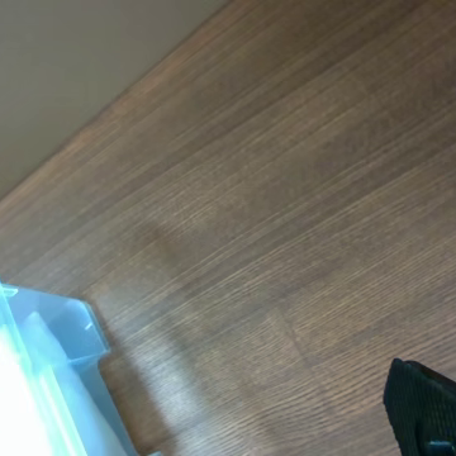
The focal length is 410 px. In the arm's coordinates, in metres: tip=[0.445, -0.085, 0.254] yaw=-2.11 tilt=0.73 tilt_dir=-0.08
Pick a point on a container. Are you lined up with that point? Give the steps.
Container: pixel (31, 329)
Where the gripper would land if lowered vertically: (318, 333)
Offset right in the image ≈ -0.198 m
Offset up in the image ≈ 0.002 m
Image right, in the arm's axes = (cos(yaw), sin(yaw)) = (cos(-2.11), sin(-2.11)) = (-0.513, -0.858)
Image up, in the arm's axes = (-sin(yaw), cos(yaw)) = (0.858, -0.513)
Move = offset right * image right + offset up * image up = -0.198 * (-0.513, -0.858) + 0.002 * (0.858, -0.513) = (0.103, 0.169) m
Target = tip + move = (0.445, -0.085) + (0.103, 0.169) = (0.548, 0.084) m
Distance to move = sqrt(0.103^2 + 0.169^2) = 0.198 m
Lined up (within 0.02 m)? 0.198 >= 0.02, so no
